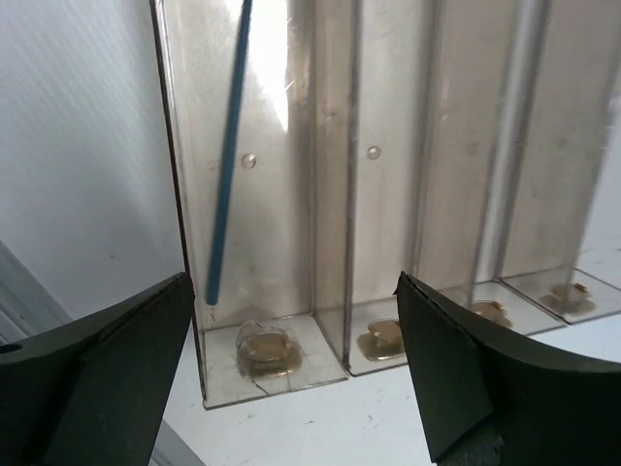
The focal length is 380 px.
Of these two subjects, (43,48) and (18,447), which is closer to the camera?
(18,447)

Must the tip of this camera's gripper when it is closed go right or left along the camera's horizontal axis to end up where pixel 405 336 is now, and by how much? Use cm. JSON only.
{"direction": "right", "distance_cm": 4.0}

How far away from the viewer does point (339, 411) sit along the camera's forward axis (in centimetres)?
31.3

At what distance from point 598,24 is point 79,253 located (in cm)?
35.9

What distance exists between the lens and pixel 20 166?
7.38 inches

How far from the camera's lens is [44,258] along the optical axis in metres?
0.206

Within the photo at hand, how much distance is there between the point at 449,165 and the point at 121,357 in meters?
0.233

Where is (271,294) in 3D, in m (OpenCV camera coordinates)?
(-0.026, 0.037, 0.254)

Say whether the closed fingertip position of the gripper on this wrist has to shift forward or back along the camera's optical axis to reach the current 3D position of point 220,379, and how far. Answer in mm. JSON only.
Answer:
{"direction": "forward", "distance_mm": 59}

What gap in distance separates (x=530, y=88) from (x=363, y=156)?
0.421 ft

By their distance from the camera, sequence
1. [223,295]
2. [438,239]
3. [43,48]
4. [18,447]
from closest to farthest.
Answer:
[18,447] < [43,48] < [223,295] < [438,239]

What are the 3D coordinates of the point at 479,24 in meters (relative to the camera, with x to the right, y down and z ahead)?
(0.104, -0.131, 0.230)

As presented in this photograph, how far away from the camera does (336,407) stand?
31.1cm

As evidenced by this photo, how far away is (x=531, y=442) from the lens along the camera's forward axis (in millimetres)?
63

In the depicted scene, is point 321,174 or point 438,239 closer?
point 321,174

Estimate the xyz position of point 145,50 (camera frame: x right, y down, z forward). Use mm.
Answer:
(-82, -92, 185)

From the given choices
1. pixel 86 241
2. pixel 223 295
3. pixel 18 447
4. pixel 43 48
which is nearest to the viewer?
pixel 18 447

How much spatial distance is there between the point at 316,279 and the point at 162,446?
166mm

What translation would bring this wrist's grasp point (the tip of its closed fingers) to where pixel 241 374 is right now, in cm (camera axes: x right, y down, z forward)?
(-3.3, 5.9, 6.3)

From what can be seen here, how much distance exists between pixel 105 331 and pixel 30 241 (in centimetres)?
15.5

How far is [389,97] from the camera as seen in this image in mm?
230

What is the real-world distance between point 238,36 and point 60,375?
18.0 cm

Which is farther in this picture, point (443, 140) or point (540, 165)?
point (540, 165)

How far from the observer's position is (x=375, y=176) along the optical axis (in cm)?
24.6

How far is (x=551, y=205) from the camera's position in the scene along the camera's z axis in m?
0.301

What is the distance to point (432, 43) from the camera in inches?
8.90

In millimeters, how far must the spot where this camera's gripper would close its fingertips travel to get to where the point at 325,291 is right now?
119
